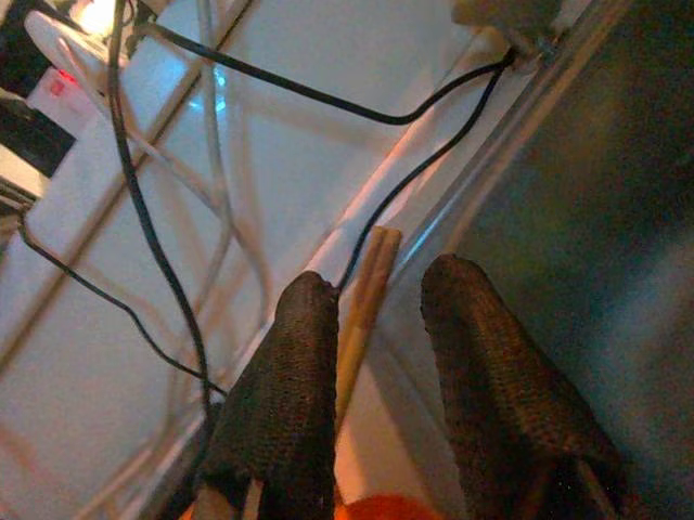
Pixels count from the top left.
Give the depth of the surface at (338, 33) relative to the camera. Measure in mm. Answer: Roughly 337 millimeters.
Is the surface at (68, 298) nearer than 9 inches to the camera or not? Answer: No.
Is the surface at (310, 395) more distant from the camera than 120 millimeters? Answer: No.
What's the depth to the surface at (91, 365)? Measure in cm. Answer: Roughly 36.4 centimeters.
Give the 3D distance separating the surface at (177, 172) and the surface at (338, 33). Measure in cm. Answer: Roughly 16.4 centimeters.
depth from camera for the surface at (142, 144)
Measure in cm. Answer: Roughly 29.5 centimeters.
